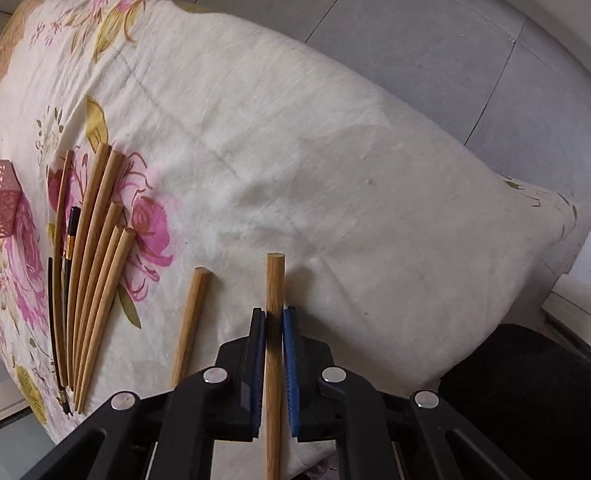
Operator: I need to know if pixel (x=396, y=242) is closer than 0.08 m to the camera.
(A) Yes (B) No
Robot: (B)
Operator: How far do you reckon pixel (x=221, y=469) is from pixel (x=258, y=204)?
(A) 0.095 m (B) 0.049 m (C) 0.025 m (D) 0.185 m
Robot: (D)
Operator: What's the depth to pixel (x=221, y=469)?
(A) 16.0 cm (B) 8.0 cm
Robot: (A)
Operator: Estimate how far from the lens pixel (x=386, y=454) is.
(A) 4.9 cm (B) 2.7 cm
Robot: (A)
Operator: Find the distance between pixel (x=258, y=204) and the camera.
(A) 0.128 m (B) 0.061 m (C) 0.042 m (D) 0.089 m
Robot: (A)
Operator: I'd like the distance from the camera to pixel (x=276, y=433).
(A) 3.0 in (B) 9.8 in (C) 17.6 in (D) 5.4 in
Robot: (D)
